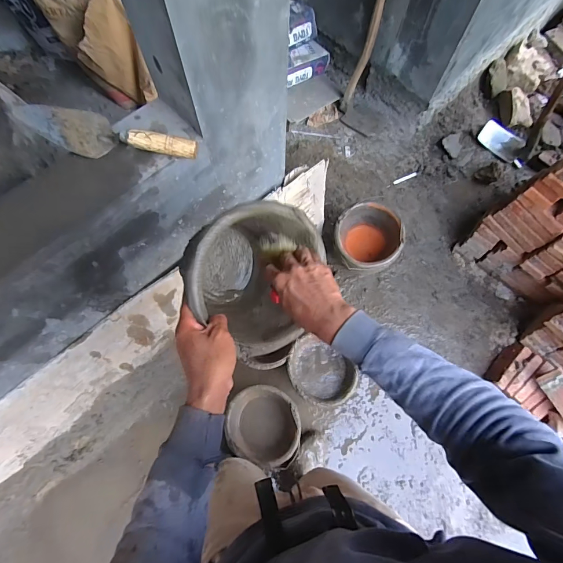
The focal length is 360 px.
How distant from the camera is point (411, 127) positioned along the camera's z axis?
1.751 meters

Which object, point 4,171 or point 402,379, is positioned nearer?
point 402,379

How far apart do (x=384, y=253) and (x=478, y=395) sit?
1.065 metres

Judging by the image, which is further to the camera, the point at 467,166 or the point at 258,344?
the point at 467,166

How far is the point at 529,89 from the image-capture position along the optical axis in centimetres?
188.0

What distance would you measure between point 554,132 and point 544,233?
99.8 cm

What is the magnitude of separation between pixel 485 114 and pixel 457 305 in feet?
3.898

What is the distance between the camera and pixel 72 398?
1.052 m

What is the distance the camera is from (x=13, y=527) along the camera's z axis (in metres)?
1.313

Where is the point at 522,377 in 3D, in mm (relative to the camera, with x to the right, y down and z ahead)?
(911, 361, 1350)

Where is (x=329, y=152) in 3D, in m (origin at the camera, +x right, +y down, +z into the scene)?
(0.244, -0.655, 1.761)

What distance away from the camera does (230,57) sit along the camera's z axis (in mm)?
566

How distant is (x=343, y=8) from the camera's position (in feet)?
5.517

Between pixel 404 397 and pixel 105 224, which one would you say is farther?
pixel 105 224

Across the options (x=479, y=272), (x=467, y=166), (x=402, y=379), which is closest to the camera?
(x=402, y=379)

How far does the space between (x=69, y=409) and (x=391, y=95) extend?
191.3 cm

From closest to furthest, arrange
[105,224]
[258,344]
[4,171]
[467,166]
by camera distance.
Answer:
[258,344], [105,224], [4,171], [467,166]

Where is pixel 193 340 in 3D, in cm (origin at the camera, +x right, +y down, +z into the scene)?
(-11.3, 7.5, 46.5)

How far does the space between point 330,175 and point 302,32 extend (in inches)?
26.85

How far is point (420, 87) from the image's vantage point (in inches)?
60.69

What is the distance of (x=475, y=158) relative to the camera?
1805 millimetres

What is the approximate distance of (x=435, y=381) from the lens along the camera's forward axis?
1.312ft

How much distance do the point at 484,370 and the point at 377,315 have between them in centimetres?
48.2
